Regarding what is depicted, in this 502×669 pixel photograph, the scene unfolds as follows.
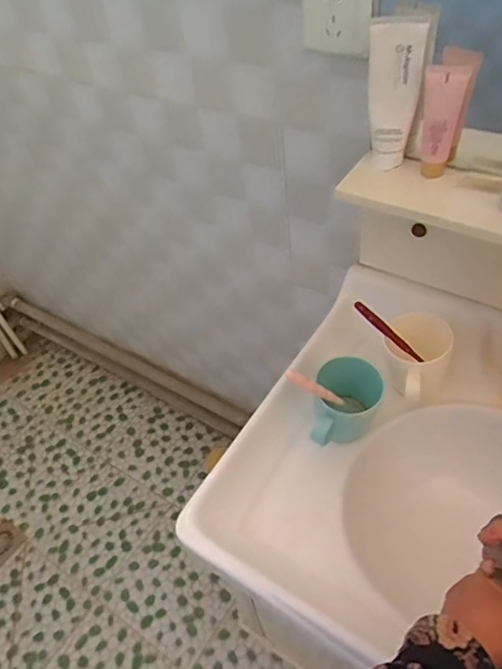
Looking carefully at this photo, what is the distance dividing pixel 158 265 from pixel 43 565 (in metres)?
0.899

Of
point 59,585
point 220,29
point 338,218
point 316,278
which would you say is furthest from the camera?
point 59,585

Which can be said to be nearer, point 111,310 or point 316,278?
point 316,278

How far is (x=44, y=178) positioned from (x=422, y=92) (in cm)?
97.2

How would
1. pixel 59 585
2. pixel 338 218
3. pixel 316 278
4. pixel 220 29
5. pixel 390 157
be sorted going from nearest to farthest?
pixel 390 157, pixel 220 29, pixel 338 218, pixel 316 278, pixel 59 585

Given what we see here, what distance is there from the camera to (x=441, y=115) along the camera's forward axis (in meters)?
0.573

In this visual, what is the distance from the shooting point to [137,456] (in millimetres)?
1608

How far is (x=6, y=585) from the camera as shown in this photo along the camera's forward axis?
141.9cm

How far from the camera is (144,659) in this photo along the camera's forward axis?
1235 millimetres

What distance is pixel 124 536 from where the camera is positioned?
1452 mm

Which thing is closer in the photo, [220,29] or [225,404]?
[220,29]

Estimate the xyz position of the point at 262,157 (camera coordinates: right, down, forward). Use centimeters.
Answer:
(1.8, -26.9, 79.6)

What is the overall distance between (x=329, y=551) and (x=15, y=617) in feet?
3.674

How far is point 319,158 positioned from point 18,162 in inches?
34.73

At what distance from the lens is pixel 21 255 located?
1632mm

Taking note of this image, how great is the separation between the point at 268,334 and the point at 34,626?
0.977 meters

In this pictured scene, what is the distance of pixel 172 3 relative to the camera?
0.701 meters

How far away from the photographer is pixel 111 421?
5.590 ft

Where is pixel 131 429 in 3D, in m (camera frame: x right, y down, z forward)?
(-0.383, 0.302, 1.677)

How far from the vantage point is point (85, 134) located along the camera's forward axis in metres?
1.010

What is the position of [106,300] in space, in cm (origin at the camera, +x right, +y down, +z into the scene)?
(-41.0, -9.7, 148.5)

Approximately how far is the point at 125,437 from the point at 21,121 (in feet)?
3.117
